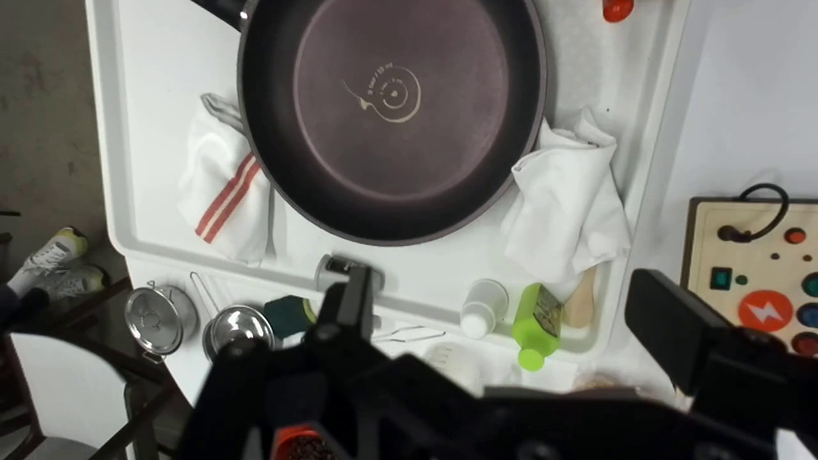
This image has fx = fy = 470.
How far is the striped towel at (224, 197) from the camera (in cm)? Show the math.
Actual size ≈ 14.9 cm
Opposite edges: (221, 253), (229, 126)
Size in pixels = √((229 - 221)² + (253 - 126)²) = 127 px
Distance from the camera = focal length × actual size / size in pixels = 470 × 14.9 / 127 = 55.1 cm
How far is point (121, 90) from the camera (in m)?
0.615
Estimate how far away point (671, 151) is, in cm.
42.8
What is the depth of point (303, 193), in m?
0.527
